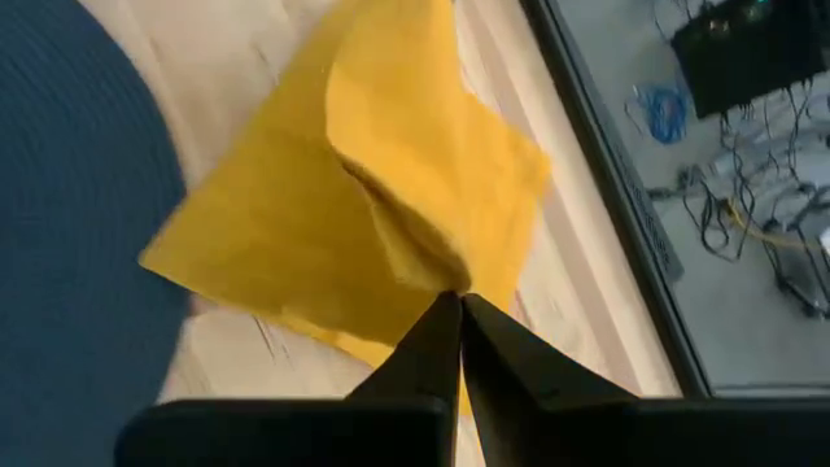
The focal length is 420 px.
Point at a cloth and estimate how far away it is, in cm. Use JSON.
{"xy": [94, 311], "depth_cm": 20.2}
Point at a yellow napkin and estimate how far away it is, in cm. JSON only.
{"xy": [358, 226], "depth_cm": 26.8}
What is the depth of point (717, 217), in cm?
202.9
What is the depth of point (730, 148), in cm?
217.5
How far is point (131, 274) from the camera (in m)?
0.212
